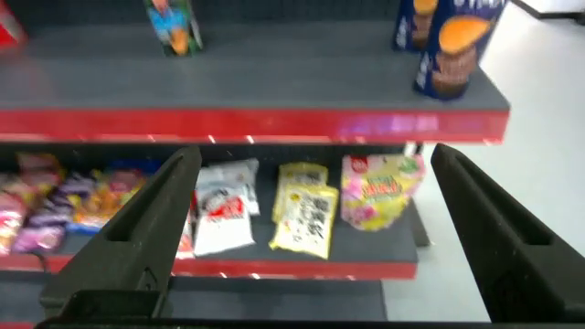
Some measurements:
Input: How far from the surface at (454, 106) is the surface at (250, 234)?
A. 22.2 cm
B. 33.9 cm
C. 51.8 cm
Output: C
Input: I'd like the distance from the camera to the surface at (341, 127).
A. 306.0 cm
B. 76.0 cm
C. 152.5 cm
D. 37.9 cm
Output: D
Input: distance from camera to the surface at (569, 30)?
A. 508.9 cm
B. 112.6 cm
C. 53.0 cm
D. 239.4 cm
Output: D
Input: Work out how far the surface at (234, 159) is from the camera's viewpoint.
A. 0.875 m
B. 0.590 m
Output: A
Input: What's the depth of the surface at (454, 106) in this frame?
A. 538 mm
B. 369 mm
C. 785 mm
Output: B
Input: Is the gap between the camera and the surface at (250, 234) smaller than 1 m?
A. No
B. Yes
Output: B
